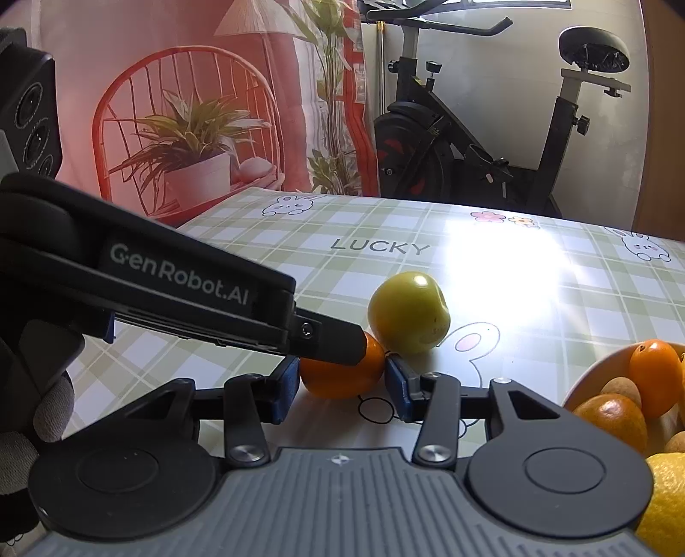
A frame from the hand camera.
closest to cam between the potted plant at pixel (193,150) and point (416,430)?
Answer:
point (416,430)
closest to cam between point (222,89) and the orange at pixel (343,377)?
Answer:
the orange at pixel (343,377)
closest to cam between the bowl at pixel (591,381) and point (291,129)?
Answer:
the bowl at pixel (591,381)
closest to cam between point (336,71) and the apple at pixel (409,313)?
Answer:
the apple at pixel (409,313)
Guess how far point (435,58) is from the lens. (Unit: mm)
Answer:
Estimated at 1048 mm.
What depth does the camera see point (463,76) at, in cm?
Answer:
101.6 cm.
